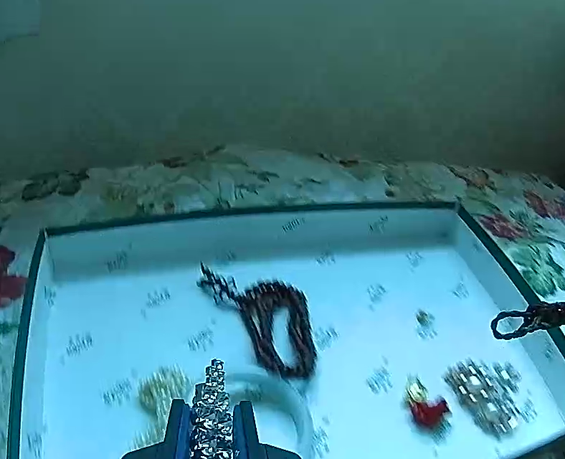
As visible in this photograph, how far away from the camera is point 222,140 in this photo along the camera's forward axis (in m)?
0.54

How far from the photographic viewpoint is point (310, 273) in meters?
0.31

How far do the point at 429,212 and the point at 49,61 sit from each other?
40.8cm

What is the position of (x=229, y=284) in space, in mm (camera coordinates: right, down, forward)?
(-34, 35, 284)

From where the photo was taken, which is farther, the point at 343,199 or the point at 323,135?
the point at 323,135

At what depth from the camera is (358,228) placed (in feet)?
1.13

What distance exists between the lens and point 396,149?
619mm

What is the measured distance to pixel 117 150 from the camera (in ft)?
1.62

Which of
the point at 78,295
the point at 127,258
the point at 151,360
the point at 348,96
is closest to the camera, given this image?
the point at 151,360

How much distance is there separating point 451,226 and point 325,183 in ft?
0.41

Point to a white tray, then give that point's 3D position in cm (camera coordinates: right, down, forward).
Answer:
(68,417), at (-11.1, 9.6, 19.5)

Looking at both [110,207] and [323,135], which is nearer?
[110,207]

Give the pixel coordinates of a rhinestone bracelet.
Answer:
(489,391)

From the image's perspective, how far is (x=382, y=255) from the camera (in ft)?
1.12

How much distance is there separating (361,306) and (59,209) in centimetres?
27.9

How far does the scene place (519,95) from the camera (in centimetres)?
61.5

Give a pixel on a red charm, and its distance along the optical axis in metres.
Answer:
(429,410), 0.223 metres

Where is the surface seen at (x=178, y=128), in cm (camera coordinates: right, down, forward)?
(-12.0, -12.3, 50.8)

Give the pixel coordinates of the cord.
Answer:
(536, 318)

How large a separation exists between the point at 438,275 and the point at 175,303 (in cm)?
20.1

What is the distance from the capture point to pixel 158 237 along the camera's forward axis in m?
0.29
